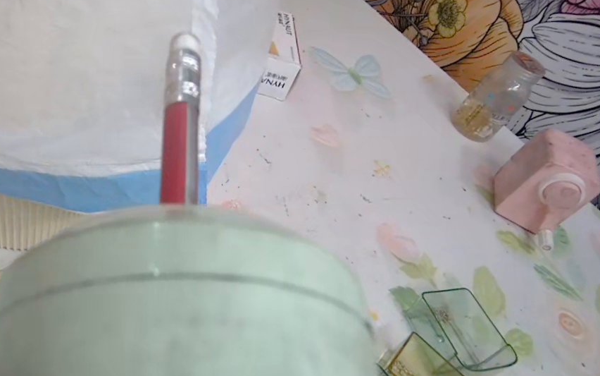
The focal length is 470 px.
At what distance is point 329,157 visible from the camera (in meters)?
0.52

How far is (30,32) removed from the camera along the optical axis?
0.17 metres

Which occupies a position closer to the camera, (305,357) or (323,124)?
(305,357)

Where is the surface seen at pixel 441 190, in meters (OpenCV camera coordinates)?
(0.141, 0.003, 0.562)

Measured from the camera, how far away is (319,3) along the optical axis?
0.74 m

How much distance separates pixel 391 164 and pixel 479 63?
30.8 cm

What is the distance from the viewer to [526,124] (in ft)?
2.49

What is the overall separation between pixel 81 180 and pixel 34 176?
2.4 cm

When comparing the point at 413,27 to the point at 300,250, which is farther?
the point at 413,27

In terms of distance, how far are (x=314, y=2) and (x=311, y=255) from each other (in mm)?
722

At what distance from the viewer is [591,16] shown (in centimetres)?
68.1

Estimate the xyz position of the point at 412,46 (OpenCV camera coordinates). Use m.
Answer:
(0.154, -0.196, 0.767)

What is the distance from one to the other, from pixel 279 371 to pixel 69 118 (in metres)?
0.18

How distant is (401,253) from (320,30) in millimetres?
343

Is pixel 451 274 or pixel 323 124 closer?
pixel 451 274

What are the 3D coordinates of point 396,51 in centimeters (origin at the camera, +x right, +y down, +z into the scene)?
(12.6, -18.2, 73.3)

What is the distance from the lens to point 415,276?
0.46 meters

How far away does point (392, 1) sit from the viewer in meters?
0.85

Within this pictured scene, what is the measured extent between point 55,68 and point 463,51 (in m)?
0.71

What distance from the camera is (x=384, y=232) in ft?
1.57

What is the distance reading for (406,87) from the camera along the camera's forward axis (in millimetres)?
676

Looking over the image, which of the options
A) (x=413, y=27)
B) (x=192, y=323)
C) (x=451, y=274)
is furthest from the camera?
(x=413, y=27)

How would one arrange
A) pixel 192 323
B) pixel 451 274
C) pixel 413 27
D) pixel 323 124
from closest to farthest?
pixel 192 323 < pixel 451 274 < pixel 323 124 < pixel 413 27
